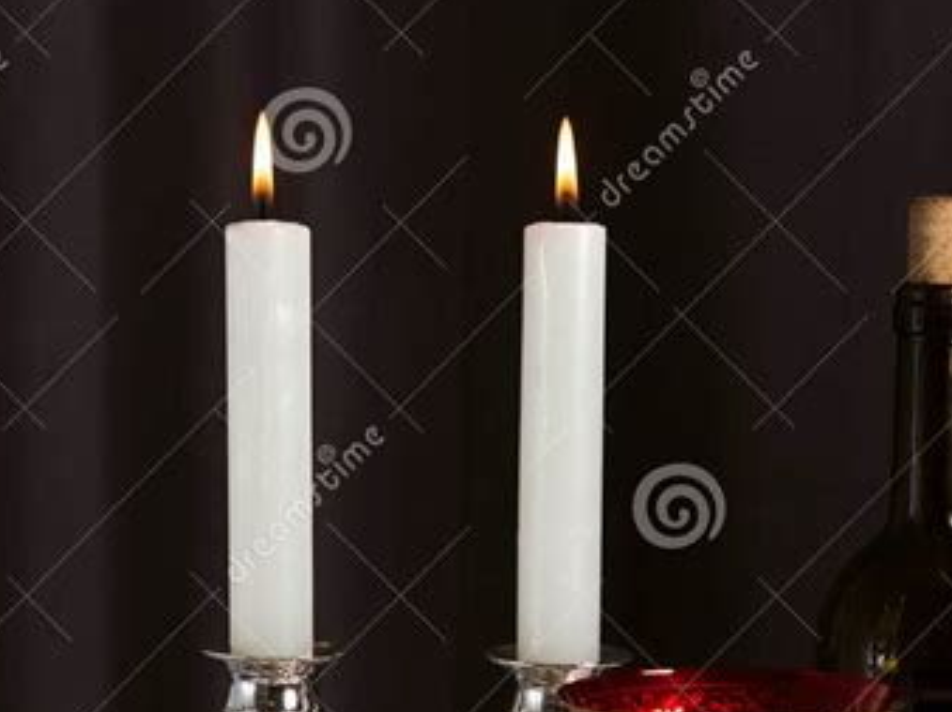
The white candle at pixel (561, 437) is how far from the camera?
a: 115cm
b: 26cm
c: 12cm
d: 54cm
a
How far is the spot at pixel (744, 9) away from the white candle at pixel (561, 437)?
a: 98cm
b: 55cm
b
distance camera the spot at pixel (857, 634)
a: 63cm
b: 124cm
b
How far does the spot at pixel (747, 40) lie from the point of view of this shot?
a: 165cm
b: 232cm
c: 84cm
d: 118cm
a
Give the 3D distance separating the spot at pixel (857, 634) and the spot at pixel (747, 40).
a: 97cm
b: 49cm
b
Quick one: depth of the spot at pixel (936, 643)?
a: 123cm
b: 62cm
a
